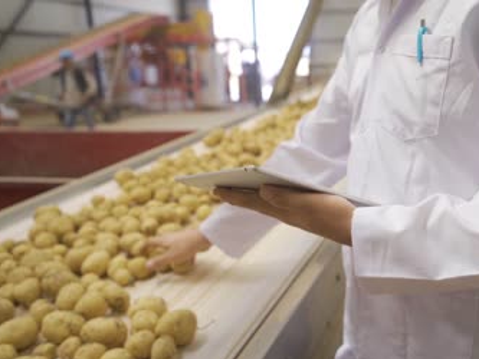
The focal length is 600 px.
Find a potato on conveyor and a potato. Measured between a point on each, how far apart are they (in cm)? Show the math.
Potato on conveyor: at (61, 325), depth ~ 86.3 cm
Potato: at (105, 332), depth ~ 84.0 cm
Gap in the image plane ~ 7.3 cm
Depth gap = 86.3 - 84.0 = 2.3 cm
Total distance = sqrt(gap in the image plane**2 + depth gap**2) = sqrt(7.3**2 + 2.3**2) = 7.7 cm
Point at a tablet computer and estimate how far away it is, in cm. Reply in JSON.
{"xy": [258, 181], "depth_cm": 67.0}
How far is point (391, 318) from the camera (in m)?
0.75
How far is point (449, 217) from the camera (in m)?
0.60
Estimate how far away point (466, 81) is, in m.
0.66
